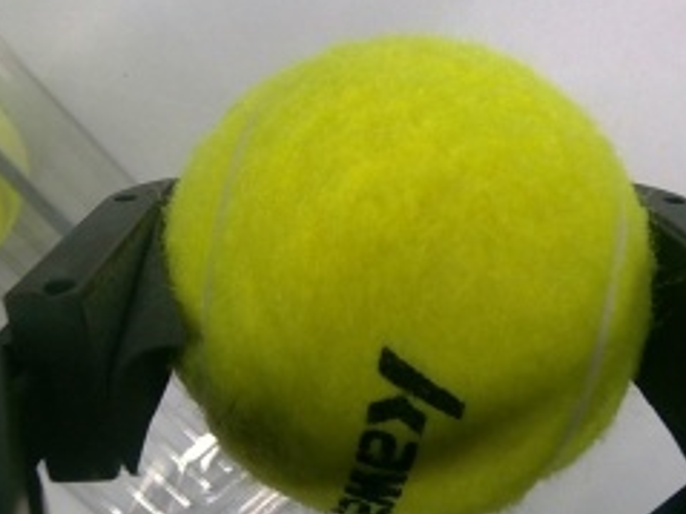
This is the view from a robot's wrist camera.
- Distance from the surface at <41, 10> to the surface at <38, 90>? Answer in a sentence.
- As the crow flies, the surface at <38, 90> to the surface at <41, 10> is 2.3 centimeters.
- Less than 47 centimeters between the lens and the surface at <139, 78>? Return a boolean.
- True
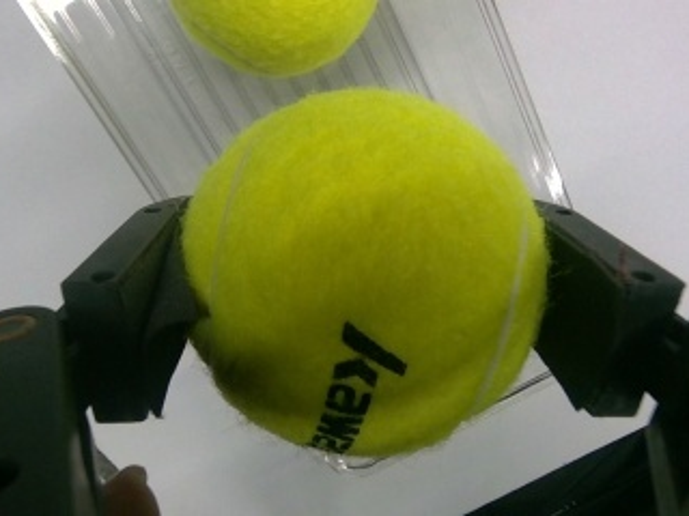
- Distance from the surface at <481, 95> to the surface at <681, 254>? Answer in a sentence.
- As the crow flies, the surface at <681, 254> to the surface at <481, 95> is 12.6 centimeters.
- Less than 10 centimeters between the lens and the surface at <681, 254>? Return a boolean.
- False
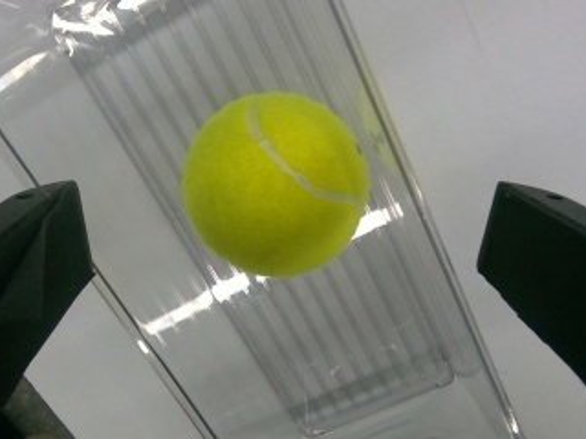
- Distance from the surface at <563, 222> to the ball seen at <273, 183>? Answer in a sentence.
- As the crow flies, the ball seen at <273, 183> to the surface at <563, 222> is 7.0 centimeters.
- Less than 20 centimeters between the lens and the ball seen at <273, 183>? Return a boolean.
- True
